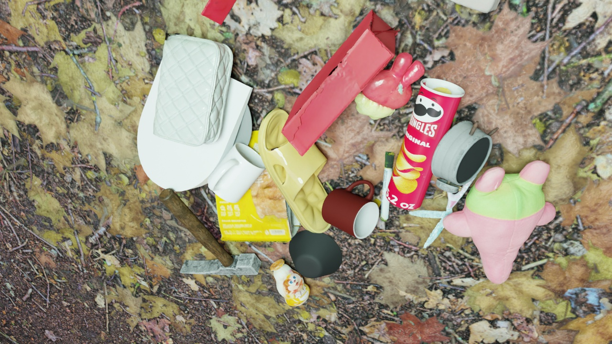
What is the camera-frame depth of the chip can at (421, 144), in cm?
74.7
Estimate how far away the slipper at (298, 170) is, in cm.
82.5
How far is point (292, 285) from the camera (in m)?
0.963
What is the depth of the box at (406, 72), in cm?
66.3
